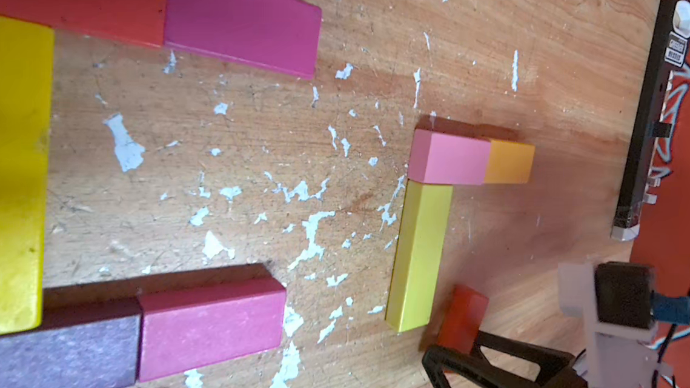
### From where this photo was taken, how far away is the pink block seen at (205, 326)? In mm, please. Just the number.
168

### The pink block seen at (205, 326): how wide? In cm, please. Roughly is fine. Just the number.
3

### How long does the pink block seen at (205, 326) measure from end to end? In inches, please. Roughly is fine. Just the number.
2

